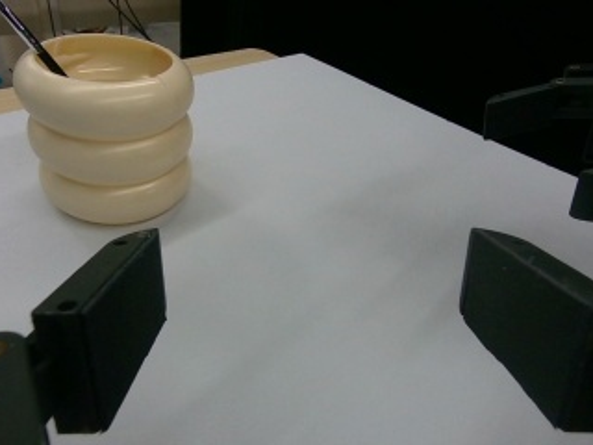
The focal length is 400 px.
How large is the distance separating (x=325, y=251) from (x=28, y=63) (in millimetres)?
214

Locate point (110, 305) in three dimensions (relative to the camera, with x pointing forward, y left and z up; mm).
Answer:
(69, 33, -14)

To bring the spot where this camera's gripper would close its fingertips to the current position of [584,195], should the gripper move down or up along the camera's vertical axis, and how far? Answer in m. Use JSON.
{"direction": "up", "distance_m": 0.019}

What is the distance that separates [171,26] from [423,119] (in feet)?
6.588

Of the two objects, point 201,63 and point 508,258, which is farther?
point 201,63

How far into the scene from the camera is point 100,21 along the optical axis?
148.8 cm

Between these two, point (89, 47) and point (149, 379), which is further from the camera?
point (89, 47)

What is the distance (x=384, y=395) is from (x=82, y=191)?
21.1 centimetres

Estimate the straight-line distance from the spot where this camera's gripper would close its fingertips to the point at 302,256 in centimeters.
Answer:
16.9

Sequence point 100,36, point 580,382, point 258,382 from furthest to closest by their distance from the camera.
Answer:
point 100,36 > point 258,382 > point 580,382

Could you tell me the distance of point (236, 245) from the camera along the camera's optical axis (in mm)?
277

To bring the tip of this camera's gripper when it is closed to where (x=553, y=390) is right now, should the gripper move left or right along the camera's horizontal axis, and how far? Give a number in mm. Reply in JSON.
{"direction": "right", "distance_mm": 40}

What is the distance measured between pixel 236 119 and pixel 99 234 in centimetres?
21.0

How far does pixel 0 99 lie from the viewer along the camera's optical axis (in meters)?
0.406

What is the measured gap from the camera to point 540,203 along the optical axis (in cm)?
40.0

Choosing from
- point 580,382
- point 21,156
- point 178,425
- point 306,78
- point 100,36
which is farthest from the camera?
point 306,78

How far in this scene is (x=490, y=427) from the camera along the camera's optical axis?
0.692ft

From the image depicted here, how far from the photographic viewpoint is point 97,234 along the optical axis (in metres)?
0.258

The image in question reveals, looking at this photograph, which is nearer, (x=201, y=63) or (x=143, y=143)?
(x=143, y=143)

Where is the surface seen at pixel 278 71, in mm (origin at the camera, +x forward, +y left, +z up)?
(546, 24, 205)

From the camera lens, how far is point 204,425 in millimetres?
182

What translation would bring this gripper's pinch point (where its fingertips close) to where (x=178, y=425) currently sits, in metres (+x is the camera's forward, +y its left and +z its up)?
(0.066, 0.059, -0.085)

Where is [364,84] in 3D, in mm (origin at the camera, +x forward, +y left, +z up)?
(564, -94, 193)

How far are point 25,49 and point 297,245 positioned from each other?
1.838 meters

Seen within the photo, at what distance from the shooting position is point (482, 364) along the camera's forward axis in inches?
9.50

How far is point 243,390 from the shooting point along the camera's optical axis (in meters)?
0.199

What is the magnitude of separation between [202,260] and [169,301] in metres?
0.038
